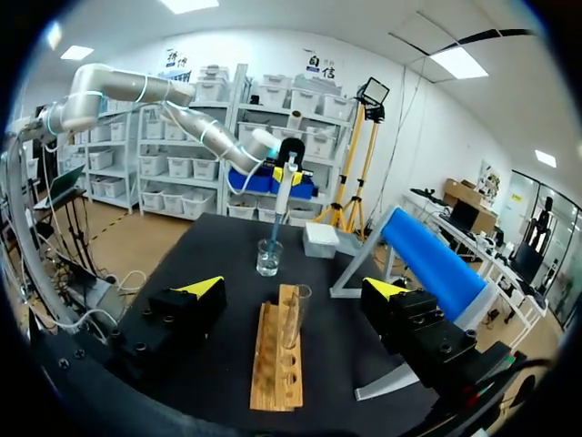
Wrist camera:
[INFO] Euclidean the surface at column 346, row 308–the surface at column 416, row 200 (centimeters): 212
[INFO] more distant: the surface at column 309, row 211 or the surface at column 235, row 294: surface at column 309, row 211
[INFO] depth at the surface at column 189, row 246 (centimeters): 53
